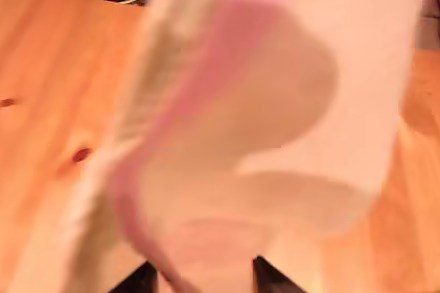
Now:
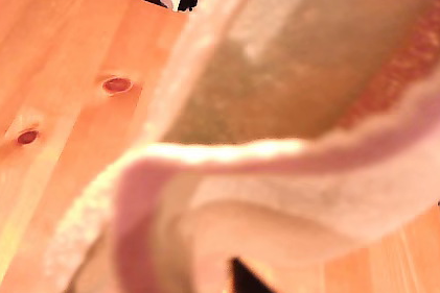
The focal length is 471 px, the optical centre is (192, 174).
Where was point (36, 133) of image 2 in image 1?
[87, 150]
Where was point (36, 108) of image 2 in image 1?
[85, 128]
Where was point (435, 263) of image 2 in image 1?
out of view
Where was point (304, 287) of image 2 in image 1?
[352, 261]
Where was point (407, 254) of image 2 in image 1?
out of view
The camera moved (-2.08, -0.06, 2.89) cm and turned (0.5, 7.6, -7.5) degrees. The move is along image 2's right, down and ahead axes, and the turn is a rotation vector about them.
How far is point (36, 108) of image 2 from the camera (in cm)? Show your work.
Match in image 1: (85, 128)
Lens distortion: small
Corrected for the turn = (85, 128) rotated by (-0.5, -7.6, 7.5) degrees = (24, 112)
Shift in x = 24 − 36 = -12 px
Pixels from centre = 24 − 192 = -168 px
Depth = (focal length × move right − pixels from centre × move ahead) / shift = (471 × (-2.08) − (-168) × 2.89) / (-12) = (-979.68 − (-485.52)) / (-12) = -494.16 / (-12) = 41.2 cm
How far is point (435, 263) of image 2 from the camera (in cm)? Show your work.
Match in image 1: out of view, so can't triangulate
Depth ≈ 43.6 cm
